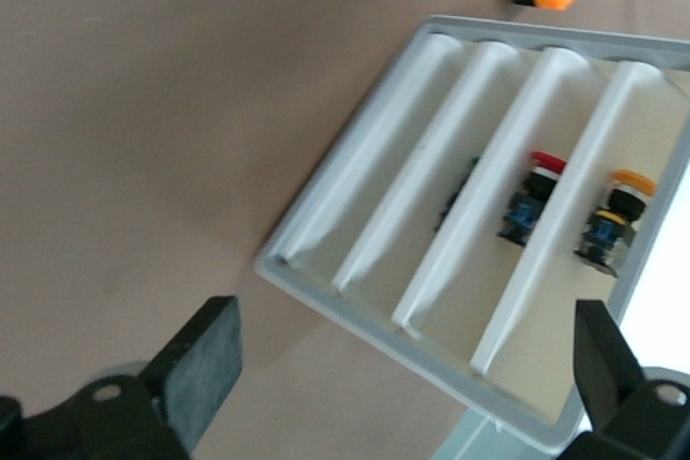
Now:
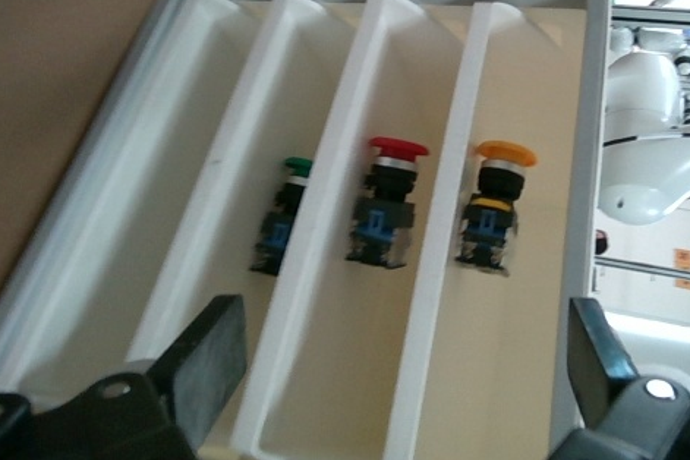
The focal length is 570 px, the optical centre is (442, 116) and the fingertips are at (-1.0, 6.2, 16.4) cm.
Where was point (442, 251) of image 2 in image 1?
[547, 239]
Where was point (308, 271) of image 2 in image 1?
[459, 233]
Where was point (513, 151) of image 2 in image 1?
[640, 181]
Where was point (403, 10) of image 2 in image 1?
[572, 60]
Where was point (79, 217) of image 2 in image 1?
[340, 167]
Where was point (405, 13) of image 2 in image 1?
[573, 63]
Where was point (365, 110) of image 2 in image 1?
[531, 130]
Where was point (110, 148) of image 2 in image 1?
[364, 127]
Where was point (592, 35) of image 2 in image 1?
out of view
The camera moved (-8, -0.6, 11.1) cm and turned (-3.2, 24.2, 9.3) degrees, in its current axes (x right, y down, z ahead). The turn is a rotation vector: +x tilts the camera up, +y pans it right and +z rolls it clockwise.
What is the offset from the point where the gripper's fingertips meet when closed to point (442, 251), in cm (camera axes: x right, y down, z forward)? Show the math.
Same point in image 1: (547, 239)
Lens distortion: small
Without the rotation = (547, 239) rotated by (3.2, -24.2, -9.3) degrees = (320, 208)
Parallax in x = 320 − 442 = -122 px
Pixels from centre = 320 − 442 = -122 px
Depth = (focal length × move right − pixels from centre × move ahead) / parallax = (570 × (-8) − (-122) × 11.1) / (-122) = (-4560 − (-1354.2)) / (-122) = -3205.8 / (-122) = 26.3 cm
Right of the camera = (x − centre x) × depth / focal length = (442 − 442) × 26.3 / 570 = 0.0 cm
Down from the camera = (y − centre y) × depth / focal length = (251 − 116) × 26.3 / 570 = 6.2 cm
From the fingertips = (right, down, depth) − fingertips = (0.0, 6.2, 26.3) − (-1.0, 6.2, 16.4) = (1.0, 0.0, 9.9) cm
Would the fingertips close on that exact spot? no
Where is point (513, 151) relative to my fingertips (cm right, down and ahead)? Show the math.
Same point in image 1: (640, 181)
Lens distortion: small
Without the rotation = (640, 181) rotated by (3.2, -24.2, -9.3) degrees = (397, 134)
Parallax in x = 397 − 513 = -116 px
Pixels from centre = 397 − 442 = -45 px
Depth = (focal length × move right − pixels from centre × move ahead) / parallax = (570 × (-8) − (-45) × 11.1) / (-116) = (-4560 − (-499.5)) / (-116) = -4060.5 / (-116) = 35.0 cm
Right of the camera = (x − centre x) × depth / focal length = (513 − 442) × 35.0 / 570 = 4.4 cm
Down from the camera = (y − centre y) × depth / focal length = (151 − 116) × 35.0 / 570 = 2.1 cm
From the fingertips = (right, down, depth) − fingertips = (4.4, 2.1, 35.0) − (-1.0, 6.2, 16.4) = (5.4, -4.1, 18.6) cm
Would the fingertips close on that exact spot? no
